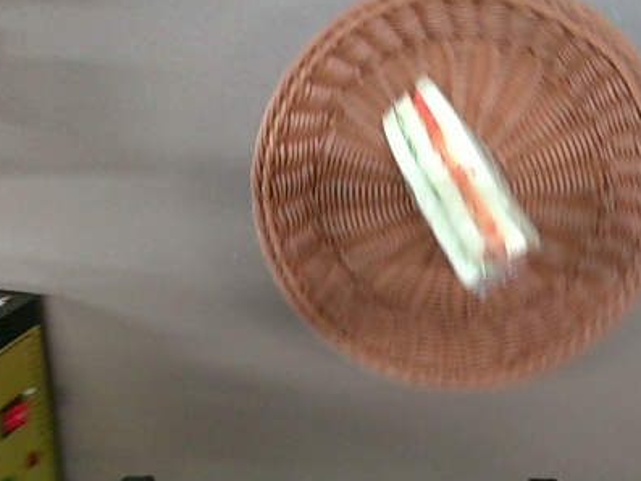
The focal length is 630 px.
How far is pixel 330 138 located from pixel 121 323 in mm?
253

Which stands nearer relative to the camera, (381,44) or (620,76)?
(620,76)

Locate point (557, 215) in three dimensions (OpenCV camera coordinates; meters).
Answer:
(0.182, -0.019, 0.465)

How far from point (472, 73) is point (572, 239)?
0.147 m

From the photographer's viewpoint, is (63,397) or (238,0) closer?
(238,0)

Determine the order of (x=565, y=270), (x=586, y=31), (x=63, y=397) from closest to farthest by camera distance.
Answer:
(x=586, y=31)
(x=565, y=270)
(x=63, y=397)

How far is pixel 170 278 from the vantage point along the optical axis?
55.0 cm

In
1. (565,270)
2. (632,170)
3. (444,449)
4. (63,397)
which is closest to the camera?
(632,170)

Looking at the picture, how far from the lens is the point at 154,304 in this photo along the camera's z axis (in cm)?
56.0

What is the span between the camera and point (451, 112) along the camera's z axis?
1.363 ft

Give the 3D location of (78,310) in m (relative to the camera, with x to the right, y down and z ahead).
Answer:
(-0.211, 0.063, 0.574)

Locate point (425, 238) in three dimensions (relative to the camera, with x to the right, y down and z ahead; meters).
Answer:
(0.083, -0.002, 0.488)

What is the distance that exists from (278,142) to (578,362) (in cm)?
30.7

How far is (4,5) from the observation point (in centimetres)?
51.1

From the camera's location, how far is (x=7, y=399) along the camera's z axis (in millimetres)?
527

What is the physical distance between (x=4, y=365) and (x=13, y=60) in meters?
0.238

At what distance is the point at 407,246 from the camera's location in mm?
493

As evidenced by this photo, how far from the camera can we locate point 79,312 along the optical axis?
1.885ft

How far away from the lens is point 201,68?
1.633 ft

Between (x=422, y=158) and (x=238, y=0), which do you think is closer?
(x=422, y=158)

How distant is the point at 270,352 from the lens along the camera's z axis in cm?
55.4

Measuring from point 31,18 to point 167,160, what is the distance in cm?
14.0

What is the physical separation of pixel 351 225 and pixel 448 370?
0.137m
